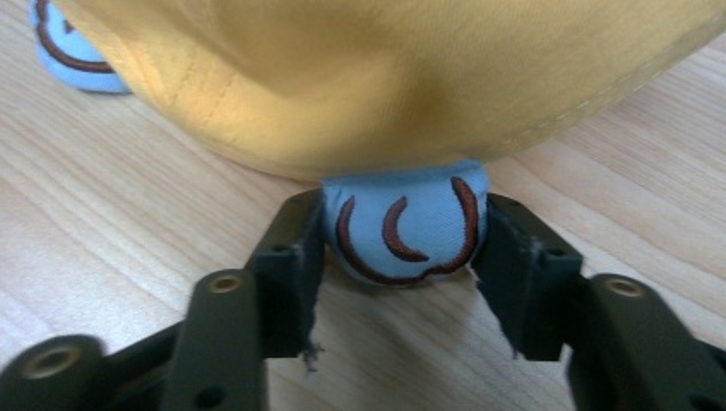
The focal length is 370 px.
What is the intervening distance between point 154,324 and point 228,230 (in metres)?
0.032

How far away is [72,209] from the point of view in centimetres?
11.2

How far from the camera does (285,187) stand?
11.9 cm

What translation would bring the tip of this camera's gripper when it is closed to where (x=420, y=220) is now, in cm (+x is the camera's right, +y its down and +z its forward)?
(0.4, -0.3, -3.0)

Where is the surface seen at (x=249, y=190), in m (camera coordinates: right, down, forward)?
(-0.036, -0.004, 0.118)

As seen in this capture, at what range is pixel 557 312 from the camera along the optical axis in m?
0.071

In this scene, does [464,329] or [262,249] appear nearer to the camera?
[262,249]

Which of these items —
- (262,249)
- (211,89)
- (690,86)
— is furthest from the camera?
(690,86)

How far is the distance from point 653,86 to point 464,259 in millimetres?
127

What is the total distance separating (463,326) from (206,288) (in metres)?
0.073

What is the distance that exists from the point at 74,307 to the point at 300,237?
0.250 ft

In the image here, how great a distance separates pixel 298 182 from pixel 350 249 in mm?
42

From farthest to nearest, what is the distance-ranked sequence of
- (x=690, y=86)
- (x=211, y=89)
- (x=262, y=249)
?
(x=690, y=86), (x=211, y=89), (x=262, y=249)

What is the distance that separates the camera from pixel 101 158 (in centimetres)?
11.9

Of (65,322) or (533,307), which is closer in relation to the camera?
(533,307)

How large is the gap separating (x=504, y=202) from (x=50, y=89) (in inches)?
6.00

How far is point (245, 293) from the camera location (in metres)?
0.063

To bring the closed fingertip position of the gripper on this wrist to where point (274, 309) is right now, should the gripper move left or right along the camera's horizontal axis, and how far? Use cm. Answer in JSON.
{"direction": "left", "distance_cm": 2.5}

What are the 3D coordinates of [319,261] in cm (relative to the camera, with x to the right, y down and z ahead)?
(-1.0, 1.3, 8.6)

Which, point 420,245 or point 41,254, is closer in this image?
point 420,245

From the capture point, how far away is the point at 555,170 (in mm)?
129

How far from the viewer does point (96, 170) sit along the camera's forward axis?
0.117m

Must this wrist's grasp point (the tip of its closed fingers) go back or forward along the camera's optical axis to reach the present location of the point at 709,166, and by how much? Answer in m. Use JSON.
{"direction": "forward", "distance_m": 0.023}

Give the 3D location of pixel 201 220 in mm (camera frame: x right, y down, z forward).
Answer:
(-49, 5, 113)

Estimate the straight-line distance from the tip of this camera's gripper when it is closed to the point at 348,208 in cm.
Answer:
3.2

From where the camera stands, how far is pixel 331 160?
0.089 meters

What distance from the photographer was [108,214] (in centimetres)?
11.2
